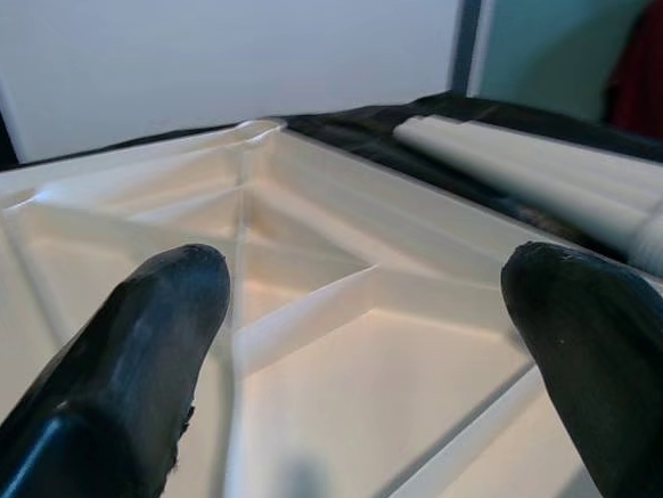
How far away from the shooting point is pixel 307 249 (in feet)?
1.06

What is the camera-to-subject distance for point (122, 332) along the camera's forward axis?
6.4 cm

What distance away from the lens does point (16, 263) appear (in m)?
0.29

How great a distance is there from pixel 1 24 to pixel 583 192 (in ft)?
2.14

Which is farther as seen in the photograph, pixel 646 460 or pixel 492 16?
pixel 492 16

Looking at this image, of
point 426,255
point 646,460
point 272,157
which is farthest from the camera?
point 272,157

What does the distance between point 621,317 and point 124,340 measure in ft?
0.23

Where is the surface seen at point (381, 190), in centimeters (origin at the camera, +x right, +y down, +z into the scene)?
(4.5, -5.1, 40.5)

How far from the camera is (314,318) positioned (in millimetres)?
249

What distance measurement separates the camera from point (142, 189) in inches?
16.39

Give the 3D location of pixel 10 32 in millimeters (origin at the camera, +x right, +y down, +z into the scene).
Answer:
(-376, -254, 533)

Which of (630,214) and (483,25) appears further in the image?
(483,25)

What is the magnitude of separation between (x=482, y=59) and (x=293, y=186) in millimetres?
768

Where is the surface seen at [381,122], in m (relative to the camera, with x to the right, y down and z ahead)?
(0.079, -0.197, 0.713)

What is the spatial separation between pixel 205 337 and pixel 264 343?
13.5 centimetres

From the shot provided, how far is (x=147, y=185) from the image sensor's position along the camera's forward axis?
0.42 metres

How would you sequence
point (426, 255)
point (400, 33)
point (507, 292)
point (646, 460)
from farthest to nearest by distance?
point (400, 33) → point (426, 255) → point (507, 292) → point (646, 460)

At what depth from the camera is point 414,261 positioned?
314mm

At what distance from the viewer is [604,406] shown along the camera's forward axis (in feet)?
0.23

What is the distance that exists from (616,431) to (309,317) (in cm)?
18.7

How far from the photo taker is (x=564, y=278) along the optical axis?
80 mm

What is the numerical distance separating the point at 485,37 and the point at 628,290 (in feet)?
3.48
